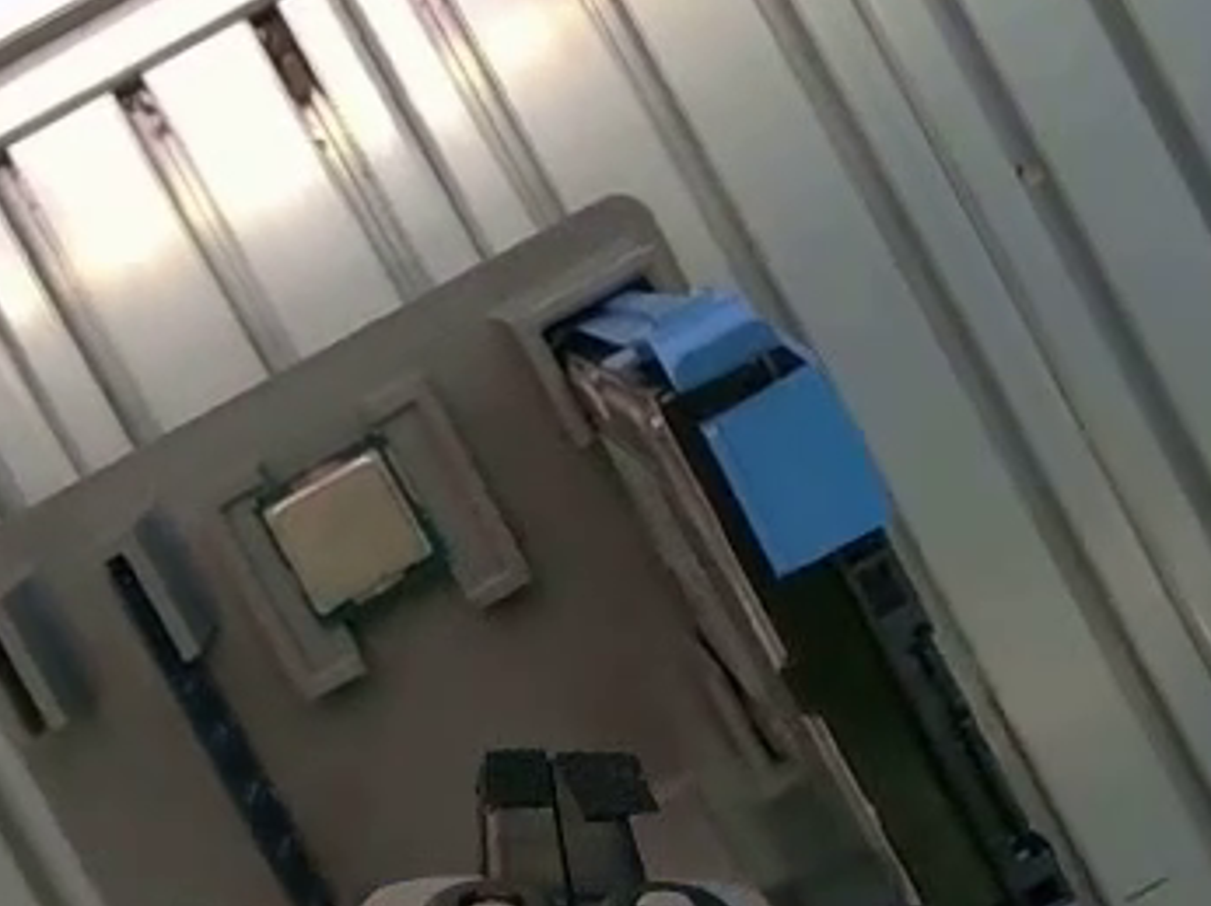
What's the depth of the disk in this frame? Use a full sentence. -> The range from the camera to the disk is 23.1 centimetres.
How wide is the small square chip from the gripper's point of view? Use a full sentence. -> The small square chip measures 3.4 centimetres across.
How far off is the small square chip at (348, 529) from the blue carrier at (789, 453)? Use a full sentence. -> Taking depth into account, the blue carrier and the small square chip are 16.0 centimetres apart.
From the camera's point of view, which is nearer: the blue carrier or the small square chip? Use a full sentence. -> Between the blue carrier and the small square chip, the lens is nearest to the blue carrier.
